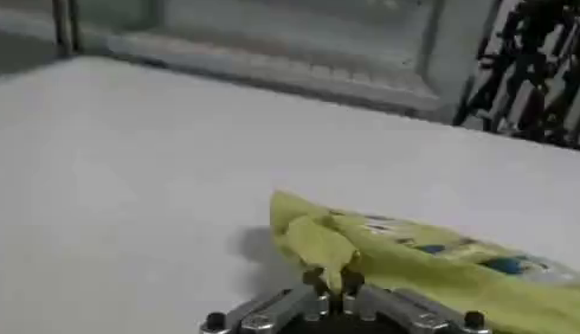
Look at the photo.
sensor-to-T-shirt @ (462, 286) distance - 23.5 centimetres
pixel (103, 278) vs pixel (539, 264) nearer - pixel (103, 278)
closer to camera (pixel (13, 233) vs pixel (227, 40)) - pixel (13, 233)
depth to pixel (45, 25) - 100.6 centimetres
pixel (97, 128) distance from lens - 39.8 centimetres
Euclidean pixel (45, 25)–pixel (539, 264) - 115.6 centimetres
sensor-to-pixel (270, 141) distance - 43.8 centimetres
